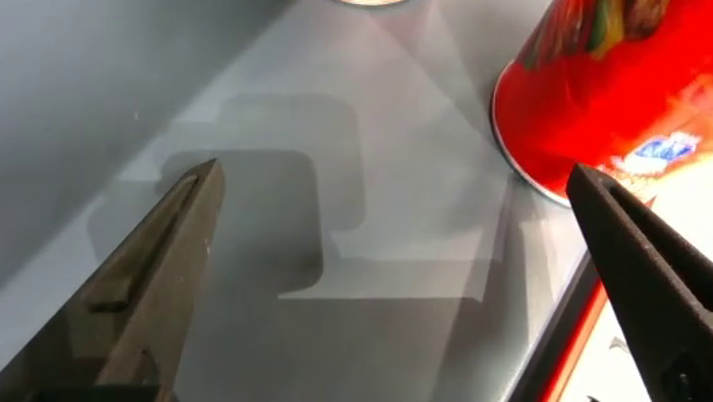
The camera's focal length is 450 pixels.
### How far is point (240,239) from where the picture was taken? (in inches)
Estimated at 5.5 inches.

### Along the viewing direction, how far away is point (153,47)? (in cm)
It's roughly 16.3 centimetres from the lens.

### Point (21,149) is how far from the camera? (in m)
Depth: 0.147 metres.

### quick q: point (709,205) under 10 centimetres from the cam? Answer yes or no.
No.

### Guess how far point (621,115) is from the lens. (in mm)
About 109 millimetres.

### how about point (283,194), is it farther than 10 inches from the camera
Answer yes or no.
No.

